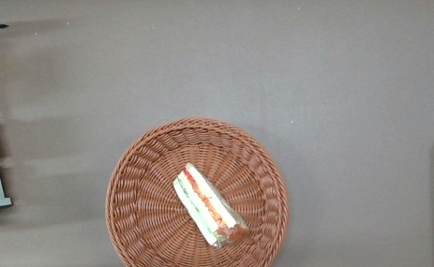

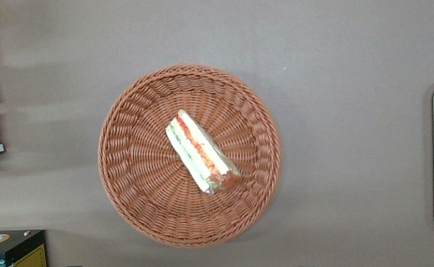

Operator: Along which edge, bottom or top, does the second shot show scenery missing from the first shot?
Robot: bottom
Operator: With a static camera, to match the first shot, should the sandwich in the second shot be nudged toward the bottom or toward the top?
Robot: toward the bottom
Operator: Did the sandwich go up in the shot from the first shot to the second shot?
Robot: yes
